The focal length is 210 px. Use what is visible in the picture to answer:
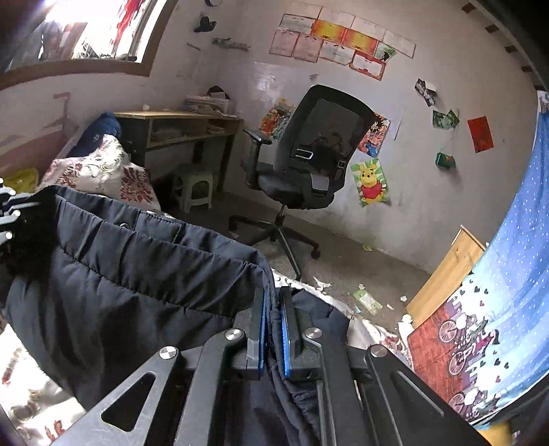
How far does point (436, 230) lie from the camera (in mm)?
1571

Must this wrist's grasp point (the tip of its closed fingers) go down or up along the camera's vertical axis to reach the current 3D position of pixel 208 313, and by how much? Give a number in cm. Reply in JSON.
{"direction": "down", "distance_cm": 2.6}

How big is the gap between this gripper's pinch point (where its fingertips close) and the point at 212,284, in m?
0.063

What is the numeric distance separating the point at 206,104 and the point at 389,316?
1.903 m

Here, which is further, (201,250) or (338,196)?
(338,196)

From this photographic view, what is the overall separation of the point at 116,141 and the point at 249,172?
0.626 m

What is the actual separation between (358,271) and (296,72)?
165.1 cm

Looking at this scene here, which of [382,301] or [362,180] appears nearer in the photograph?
[382,301]

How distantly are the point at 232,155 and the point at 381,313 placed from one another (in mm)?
1718

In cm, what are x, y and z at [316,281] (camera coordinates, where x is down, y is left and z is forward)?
(27.2, -27.7, 126.7)

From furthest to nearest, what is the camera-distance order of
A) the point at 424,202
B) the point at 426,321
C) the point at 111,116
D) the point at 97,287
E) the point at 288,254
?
the point at 424,202
the point at 288,254
the point at 426,321
the point at 111,116
the point at 97,287

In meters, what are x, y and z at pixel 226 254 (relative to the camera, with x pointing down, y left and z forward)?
(0.014, 0.039, 0.182)

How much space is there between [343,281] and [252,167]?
3.074 feet

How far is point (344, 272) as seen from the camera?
4.665 feet

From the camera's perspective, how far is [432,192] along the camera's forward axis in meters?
1.445

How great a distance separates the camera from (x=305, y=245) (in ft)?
5.107

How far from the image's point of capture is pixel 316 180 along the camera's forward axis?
935 mm

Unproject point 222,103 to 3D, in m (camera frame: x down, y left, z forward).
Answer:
(-1.057, 0.386, 1.379)

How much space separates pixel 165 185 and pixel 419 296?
203.3cm

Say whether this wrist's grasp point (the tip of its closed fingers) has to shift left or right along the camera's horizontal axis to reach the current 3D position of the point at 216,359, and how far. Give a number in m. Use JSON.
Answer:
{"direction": "left", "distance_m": 0.019}

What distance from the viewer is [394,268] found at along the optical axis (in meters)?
1.654

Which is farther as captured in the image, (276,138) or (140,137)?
(276,138)

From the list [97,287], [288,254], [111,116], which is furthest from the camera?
[288,254]

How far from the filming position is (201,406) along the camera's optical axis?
4.0 cm

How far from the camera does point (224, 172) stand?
1.813m

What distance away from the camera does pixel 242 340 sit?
0.233 ft

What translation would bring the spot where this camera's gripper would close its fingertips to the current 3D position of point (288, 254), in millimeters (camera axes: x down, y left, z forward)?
(57, -95, 1070)
